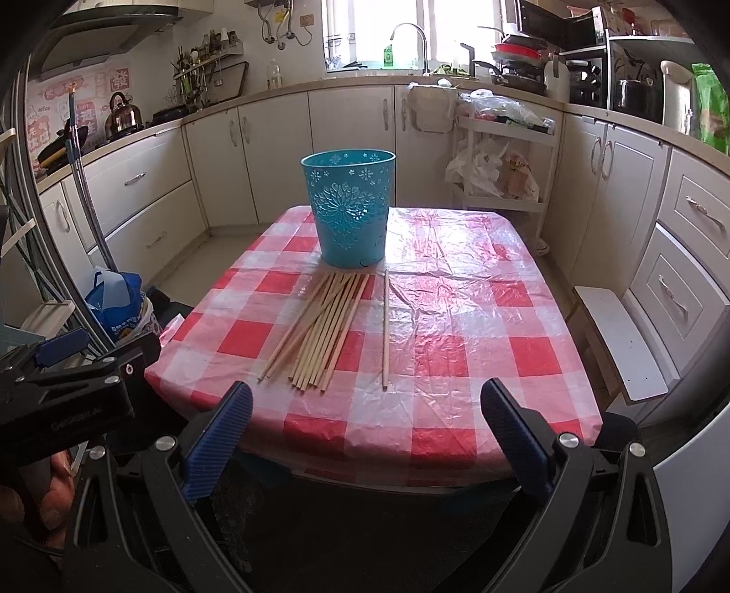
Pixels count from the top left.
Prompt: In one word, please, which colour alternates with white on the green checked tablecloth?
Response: Red

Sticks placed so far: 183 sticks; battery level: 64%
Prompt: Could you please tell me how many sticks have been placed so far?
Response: So far, 183 sticks have been placed.

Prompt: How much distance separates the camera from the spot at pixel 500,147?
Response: 0.804 m

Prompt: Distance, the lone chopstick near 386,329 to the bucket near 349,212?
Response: 0.157 m

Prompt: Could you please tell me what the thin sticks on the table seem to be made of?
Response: The thin sticks seem to be made of wood.

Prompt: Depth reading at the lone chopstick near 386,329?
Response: 0.314 m

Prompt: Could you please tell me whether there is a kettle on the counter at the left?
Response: Yes, there is a kettle.

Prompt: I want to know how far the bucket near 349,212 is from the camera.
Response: 0.350 m

